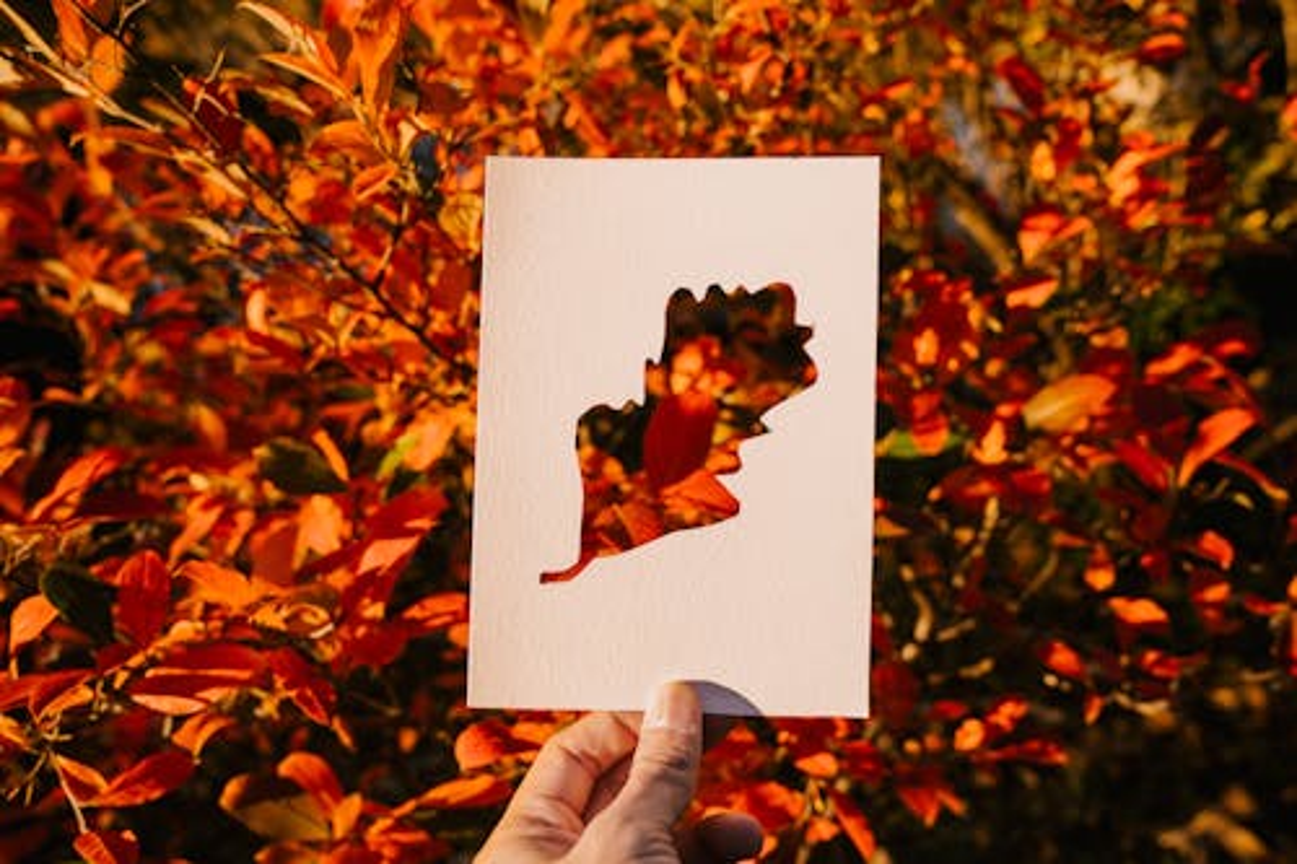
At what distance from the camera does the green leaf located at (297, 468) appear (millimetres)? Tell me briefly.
Somewhere near 625 mm.
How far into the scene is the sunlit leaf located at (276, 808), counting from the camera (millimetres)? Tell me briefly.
Maybe 629 mm.
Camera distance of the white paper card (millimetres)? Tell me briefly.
556 mm.
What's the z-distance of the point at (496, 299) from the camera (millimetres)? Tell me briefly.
Close to 555 mm.
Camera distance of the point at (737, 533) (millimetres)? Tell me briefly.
The point at (737, 533) sits about 555 mm away.
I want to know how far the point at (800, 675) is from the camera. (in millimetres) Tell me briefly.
The camera is 551 mm from the point at (800, 675).
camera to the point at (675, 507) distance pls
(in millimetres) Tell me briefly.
I'd say 563 mm.
